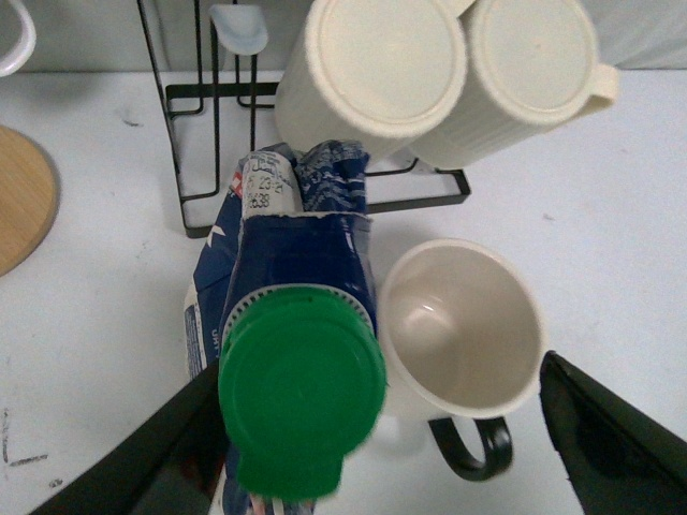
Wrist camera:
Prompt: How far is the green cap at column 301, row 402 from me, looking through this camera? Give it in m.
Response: Approximately 0.07 m.

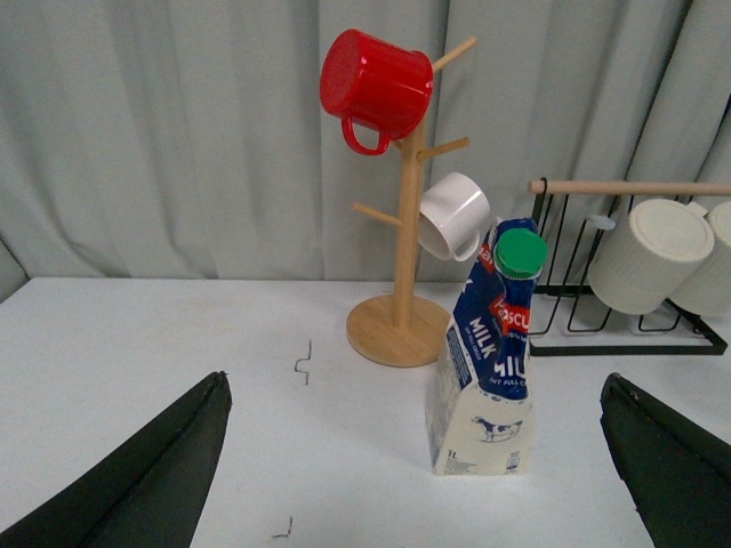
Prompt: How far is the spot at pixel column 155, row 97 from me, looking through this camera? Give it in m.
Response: Approximately 0.49 m.

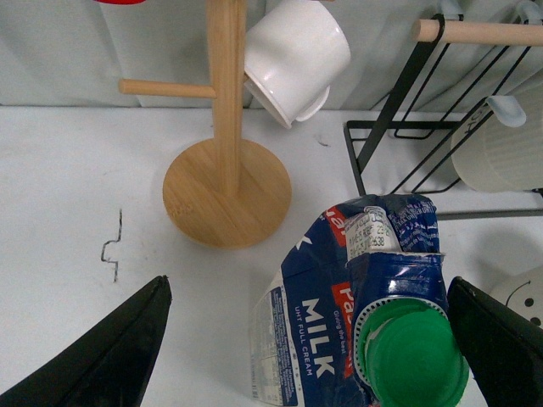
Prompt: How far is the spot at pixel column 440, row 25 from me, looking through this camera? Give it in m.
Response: Approximately 0.22 m.

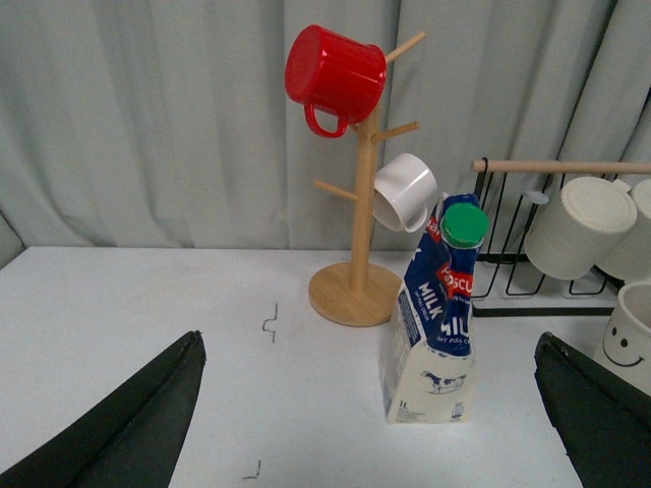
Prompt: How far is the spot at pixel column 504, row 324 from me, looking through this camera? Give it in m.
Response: Approximately 0.50 m.

